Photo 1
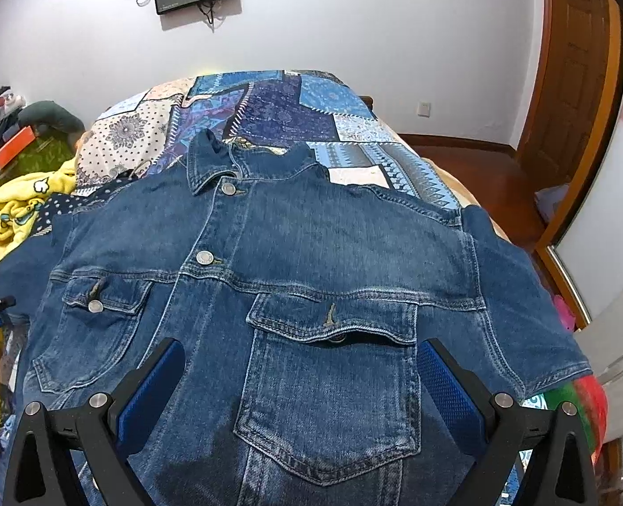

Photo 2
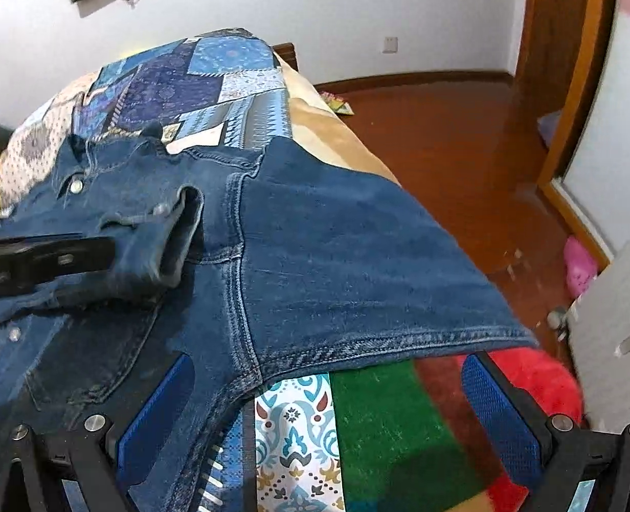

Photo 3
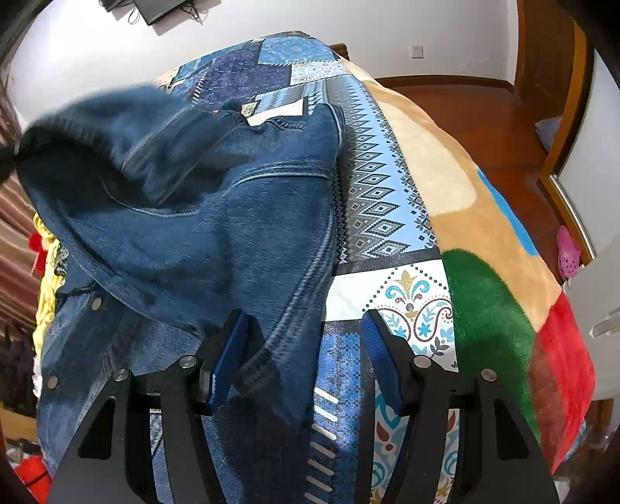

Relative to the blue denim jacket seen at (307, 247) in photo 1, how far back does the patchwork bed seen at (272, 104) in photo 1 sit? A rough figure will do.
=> 11 inches.
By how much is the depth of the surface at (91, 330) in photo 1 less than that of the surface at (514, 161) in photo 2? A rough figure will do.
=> 35 inches.
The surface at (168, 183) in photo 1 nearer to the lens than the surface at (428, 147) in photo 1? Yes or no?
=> Yes.
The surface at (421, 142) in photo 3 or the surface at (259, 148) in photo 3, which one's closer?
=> The surface at (421, 142) in photo 3.
